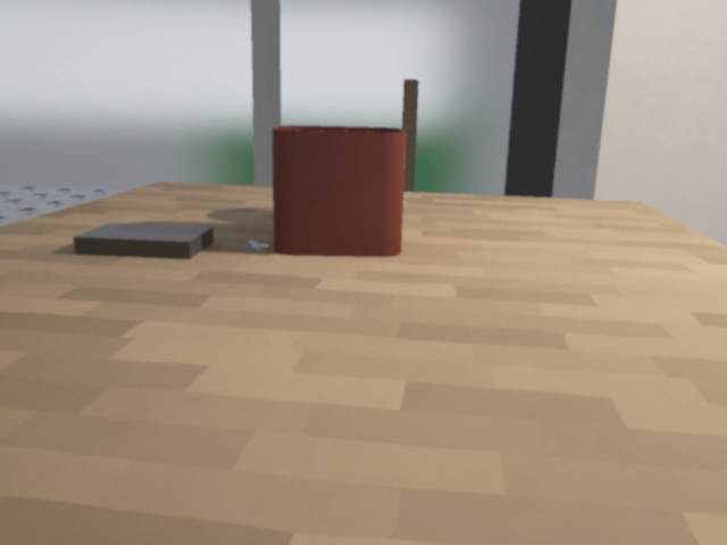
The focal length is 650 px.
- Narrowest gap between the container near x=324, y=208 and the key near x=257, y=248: 0.4 cm
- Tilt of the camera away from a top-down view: 75 deg
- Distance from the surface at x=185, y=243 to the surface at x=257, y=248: 7.5 cm
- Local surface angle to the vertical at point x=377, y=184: 0 deg
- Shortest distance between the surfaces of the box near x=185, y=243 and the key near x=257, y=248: 3.7 cm
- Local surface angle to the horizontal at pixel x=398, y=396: 0 deg
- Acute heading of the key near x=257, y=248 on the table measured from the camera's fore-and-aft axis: 27 deg
